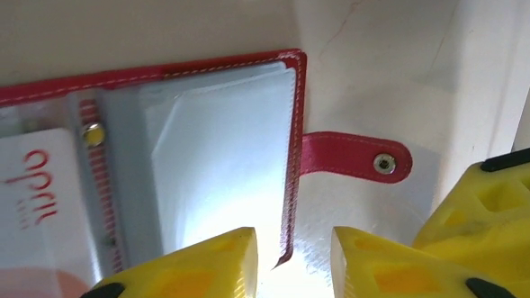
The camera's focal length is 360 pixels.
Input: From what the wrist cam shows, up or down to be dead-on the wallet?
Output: up
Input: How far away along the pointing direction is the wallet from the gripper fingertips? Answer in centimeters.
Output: 2.4
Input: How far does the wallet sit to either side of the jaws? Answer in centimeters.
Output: 3.1 left
